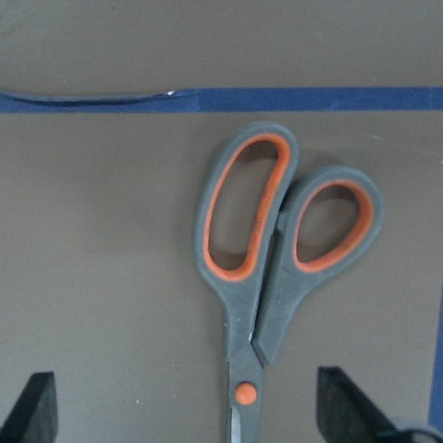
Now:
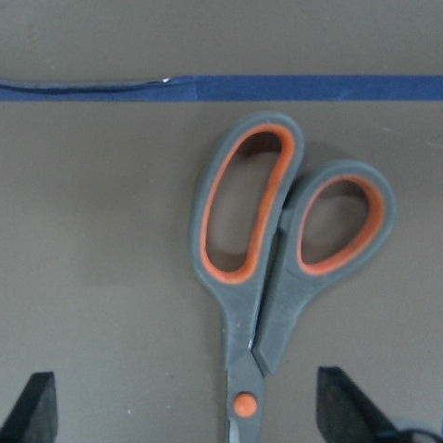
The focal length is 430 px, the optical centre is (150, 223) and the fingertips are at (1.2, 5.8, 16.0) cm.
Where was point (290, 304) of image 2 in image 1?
[287, 300]
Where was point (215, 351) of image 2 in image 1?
[218, 344]
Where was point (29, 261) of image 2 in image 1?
[42, 261]
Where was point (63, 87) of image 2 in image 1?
[74, 100]
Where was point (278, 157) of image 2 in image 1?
[275, 164]
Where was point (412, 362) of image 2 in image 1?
[401, 352]
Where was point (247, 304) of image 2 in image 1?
[247, 300]
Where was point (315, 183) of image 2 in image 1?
[309, 188]
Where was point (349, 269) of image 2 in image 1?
[341, 267]
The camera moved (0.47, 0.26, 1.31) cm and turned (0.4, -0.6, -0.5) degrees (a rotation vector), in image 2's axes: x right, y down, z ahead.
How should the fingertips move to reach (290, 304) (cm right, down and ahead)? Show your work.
Same point in image 1: (287, 300)
Lens distortion: small
With the camera's turn undone = (287, 300) rotated by (-0.4, 0.6, 0.5) degrees = (291, 305)
Disparity in x = 291 − 290 = 1 px, too small to triangulate
Depth ≈ 17.9 cm
Right of the camera = (x − centre x) × depth ÷ focal length = (290 − 150) × 17.9 ÷ 430 = 5.8 cm
Down from the camera = (y − centre y) × depth ÷ focal length = (304 − 223) × 17.9 ÷ 430 = 3.4 cm
From the fingertips = (right, down, depth) − fingertips = (5.8, 3.4, 17.9) − (1.2, 5.8, 16.0) = (4.6, -2.4, 1.9) cm
Between the fingers? no
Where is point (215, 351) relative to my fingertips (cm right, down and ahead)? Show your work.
Same point in image 1: (218, 344)
Lens distortion: small
With the camera's turn undone = (218, 344) rotated by (-0.4, 0.6, 0.5) degrees = (222, 348)
Disparity in x = 222 − 215 = 7 px, too small to triangulate
Depth ≈ 18.7 cm
Right of the camera = (x − centre x) × depth ÷ focal length = (215 − 150) × 18.7 ÷ 430 = 2.8 cm
Down from the camera = (y − centre y) × depth ÷ focal length = (351 − 223) × 18.7 ÷ 430 = 5.6 cm
From the fingertips = (right, down, depth) − fingertips = (2.8, 5.6, 18.7) − (1.2, 5.8, 16.0) = (1.6, -0.2, 2.7) cm
Between the fingers? no
